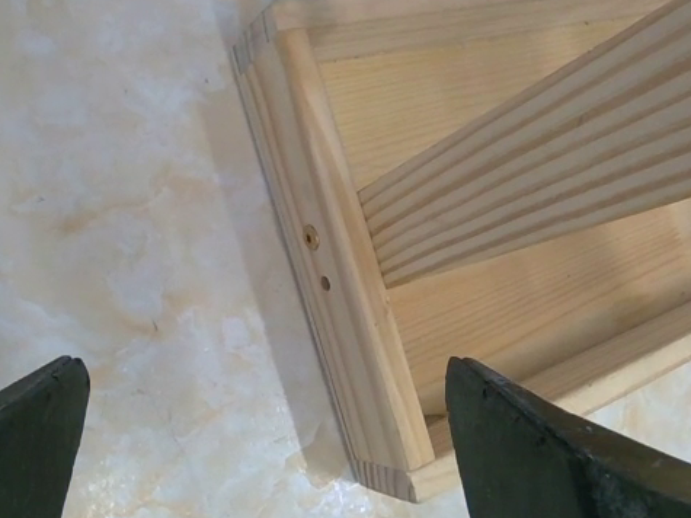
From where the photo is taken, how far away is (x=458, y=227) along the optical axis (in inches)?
9.42

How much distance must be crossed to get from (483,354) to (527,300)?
4.8cm

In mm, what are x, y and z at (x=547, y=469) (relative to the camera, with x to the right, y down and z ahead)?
(31, 33, 100)

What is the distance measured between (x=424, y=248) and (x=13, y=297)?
6.96 inches

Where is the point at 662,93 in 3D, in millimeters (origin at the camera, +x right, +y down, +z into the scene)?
(76, -40, 165)

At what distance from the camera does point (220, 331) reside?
304mm

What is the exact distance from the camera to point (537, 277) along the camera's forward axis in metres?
0.405

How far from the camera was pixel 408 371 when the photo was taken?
11.14 inches

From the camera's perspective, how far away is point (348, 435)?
31.4 centimetres

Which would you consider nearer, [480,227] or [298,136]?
[480,227]

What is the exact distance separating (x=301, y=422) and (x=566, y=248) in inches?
8.30

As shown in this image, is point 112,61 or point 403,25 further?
point 403,25

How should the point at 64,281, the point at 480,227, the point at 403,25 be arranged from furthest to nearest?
1. the point at 403,25
2. the point at 64,281
3. the point at 480,227

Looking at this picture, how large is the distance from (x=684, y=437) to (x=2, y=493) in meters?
0.475

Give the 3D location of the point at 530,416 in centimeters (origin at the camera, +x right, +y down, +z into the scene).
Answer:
(3.0, 2.6, 10.8)

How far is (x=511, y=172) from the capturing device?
21.0 centimetres

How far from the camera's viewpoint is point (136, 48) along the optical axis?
302 millimetres

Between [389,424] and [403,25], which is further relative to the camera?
[403,25]

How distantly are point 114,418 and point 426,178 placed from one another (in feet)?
0.564

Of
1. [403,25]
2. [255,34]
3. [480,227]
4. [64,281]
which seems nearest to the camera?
[480,227]

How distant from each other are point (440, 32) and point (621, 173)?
0.715 ft

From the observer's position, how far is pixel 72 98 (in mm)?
283

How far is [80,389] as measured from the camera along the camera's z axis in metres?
0.138
